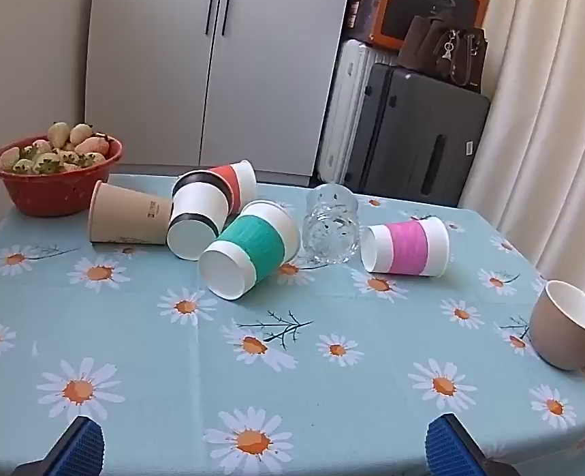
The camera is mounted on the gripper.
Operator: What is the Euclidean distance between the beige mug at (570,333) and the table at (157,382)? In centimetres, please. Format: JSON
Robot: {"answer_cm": 40.6}
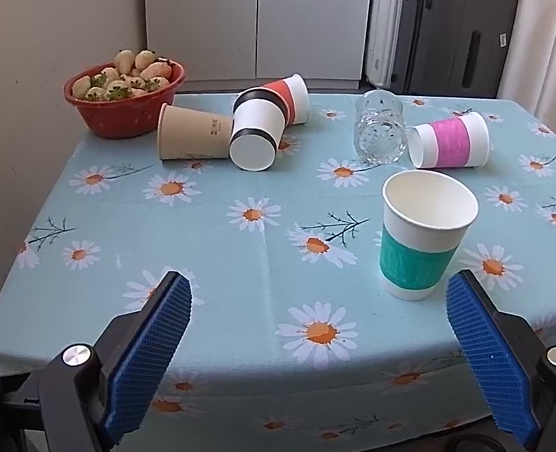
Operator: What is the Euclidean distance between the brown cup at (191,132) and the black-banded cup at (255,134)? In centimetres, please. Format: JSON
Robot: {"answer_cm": 7.8}
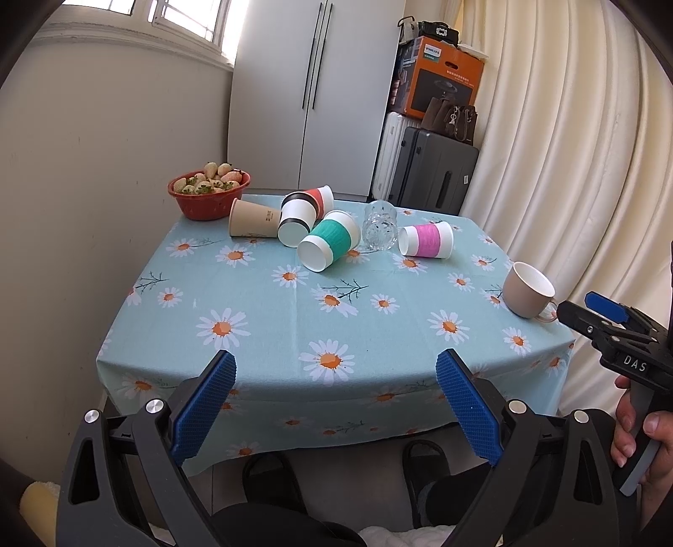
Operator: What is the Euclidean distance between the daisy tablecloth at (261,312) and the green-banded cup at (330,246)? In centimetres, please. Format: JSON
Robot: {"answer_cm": 13.9}
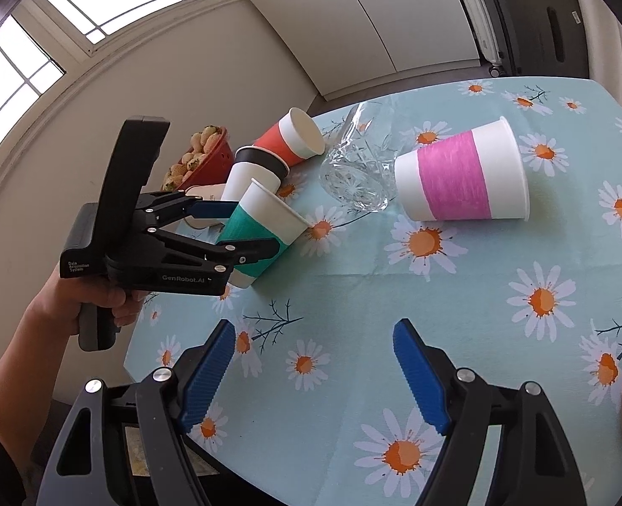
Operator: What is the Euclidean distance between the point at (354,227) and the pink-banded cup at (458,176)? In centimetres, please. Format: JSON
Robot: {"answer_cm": 11.4}
